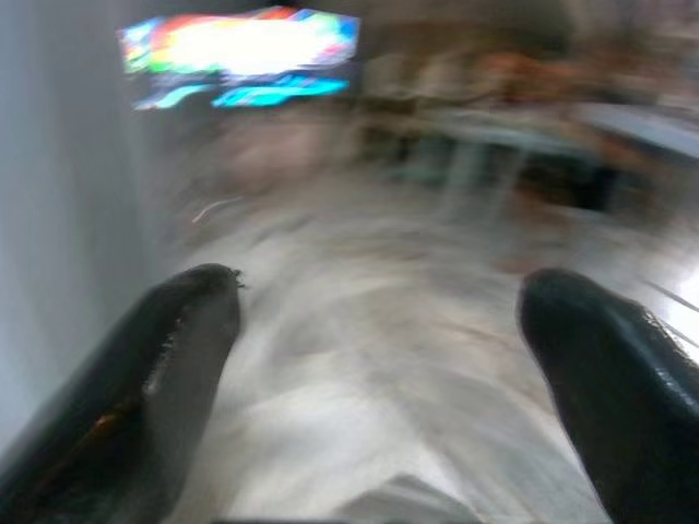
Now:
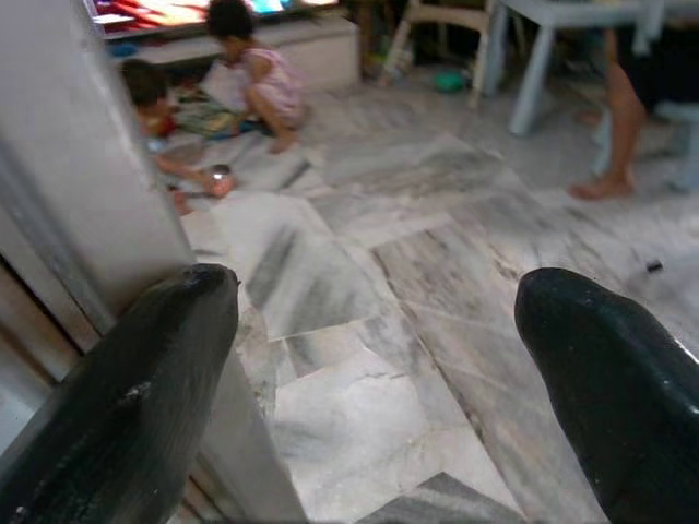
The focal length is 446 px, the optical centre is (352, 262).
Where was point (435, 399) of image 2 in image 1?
[390, 418]
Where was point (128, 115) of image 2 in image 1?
moved
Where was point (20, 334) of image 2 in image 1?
moved
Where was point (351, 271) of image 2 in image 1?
[314, 313]
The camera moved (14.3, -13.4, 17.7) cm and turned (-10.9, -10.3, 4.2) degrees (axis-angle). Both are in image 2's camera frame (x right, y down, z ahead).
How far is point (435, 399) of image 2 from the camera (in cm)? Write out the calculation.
In image 1: (390, 418)
Lens distortion: small
Corrected for the turn = (390, 418) rotated by (10.9, 10.3, -4.2) degrees = (478, 325)
Parallax in y = 325 - 399 = -74 px
Pixels from centre = 325 - 262 = 63 px
Depth = (focal length * move down - pixels from centre * move ahead) / parallax = (446 * (-13.4) - 63 * 17.7) / (-74) = (-5976.4 - 1115.1) / (-74) = -7091.5 / (-74) = 95.8 cm
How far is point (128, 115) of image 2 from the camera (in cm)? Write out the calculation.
In image 1: it moved, so can't triangulate
Depth ~ 8.0 cm
